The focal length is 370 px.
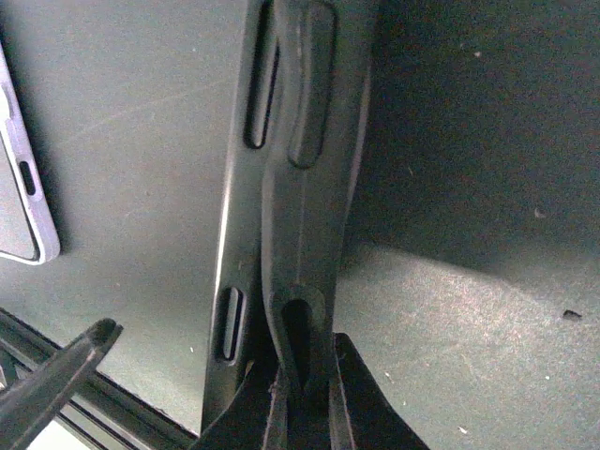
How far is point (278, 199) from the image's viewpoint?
0.057 metres

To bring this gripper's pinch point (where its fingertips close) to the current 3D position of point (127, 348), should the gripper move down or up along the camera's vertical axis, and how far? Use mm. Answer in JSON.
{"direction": "down", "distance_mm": 42}

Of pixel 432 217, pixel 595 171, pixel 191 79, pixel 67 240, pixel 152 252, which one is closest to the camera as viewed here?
pixel 595 171

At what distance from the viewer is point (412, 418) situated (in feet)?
0.450

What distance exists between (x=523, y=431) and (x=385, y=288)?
0.207ft

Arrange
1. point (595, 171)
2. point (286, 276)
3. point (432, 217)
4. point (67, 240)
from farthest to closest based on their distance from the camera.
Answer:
point (67, 240) > point (432, 217) > point (595, 171) > point (286, 276)

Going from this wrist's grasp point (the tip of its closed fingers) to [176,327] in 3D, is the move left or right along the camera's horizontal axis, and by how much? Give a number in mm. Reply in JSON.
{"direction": "left", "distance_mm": 65}

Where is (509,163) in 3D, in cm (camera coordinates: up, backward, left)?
(1.7, -9.7, -5.7)

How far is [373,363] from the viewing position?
0.138 meters

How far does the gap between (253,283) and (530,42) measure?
0.086 meters

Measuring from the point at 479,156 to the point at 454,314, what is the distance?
0.051m

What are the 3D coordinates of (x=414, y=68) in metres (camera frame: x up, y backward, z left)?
(0.044, -0.101, -0.033)

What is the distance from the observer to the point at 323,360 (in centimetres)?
6.8

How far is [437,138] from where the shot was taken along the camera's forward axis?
104 millimetres

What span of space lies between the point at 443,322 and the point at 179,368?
148mm

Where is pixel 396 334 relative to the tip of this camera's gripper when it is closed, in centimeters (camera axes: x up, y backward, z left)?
(-0.5, -3.4, -3.3)

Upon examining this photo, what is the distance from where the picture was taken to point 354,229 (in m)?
0.125

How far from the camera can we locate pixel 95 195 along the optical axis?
19.1 cm

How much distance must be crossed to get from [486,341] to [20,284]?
0.309m

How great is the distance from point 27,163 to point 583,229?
0.829 ft

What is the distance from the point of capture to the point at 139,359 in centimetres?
22.1

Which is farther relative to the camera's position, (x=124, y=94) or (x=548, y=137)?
(x=124, y=94)

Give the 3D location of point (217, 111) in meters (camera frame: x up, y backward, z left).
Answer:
(0.043, -0.137, 0.029)

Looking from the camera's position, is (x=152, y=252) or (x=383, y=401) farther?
(x=152, y=252)

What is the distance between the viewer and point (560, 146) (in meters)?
0.091

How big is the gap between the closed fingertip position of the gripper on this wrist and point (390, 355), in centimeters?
5.1

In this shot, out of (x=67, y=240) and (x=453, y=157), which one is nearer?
(x=453, y=157)
